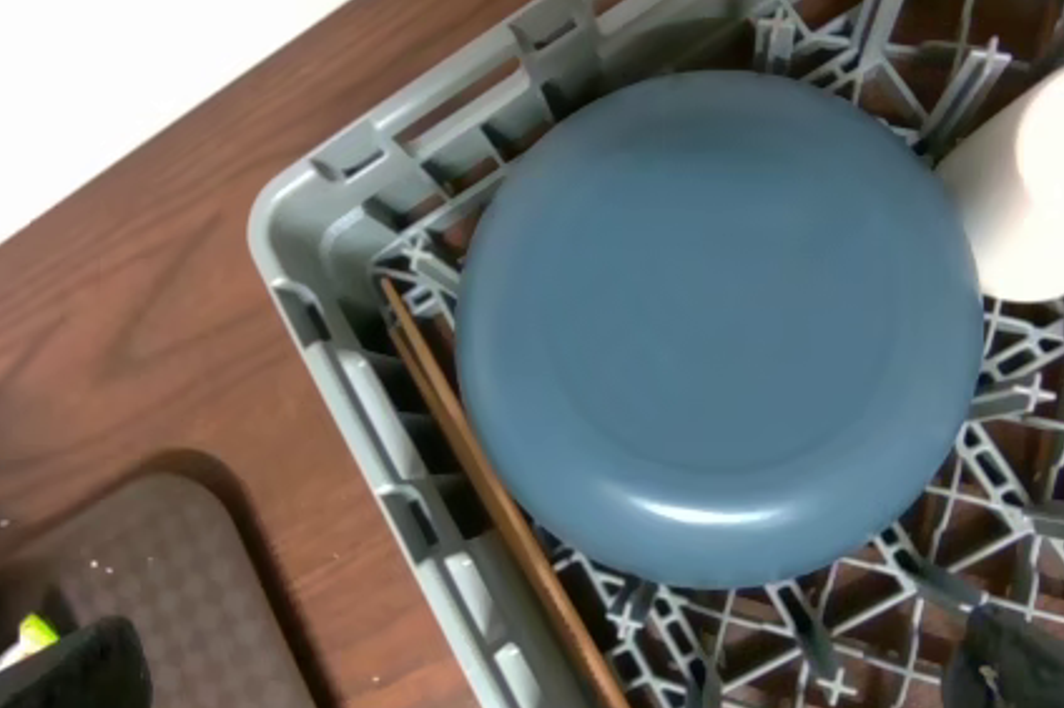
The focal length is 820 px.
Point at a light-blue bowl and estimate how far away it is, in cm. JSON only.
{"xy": [723, 305], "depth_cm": 27.1}
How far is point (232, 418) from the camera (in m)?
0.435
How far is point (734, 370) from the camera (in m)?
0.270
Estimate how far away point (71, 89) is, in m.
0.406
